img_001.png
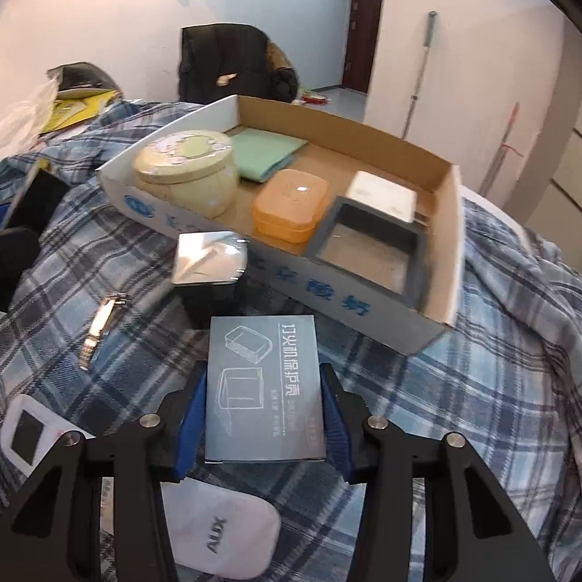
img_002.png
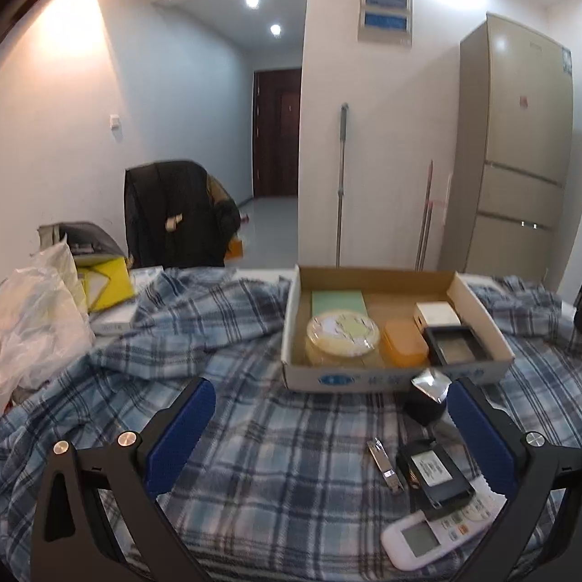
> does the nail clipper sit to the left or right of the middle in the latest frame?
right
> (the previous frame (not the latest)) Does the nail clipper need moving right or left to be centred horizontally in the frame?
right
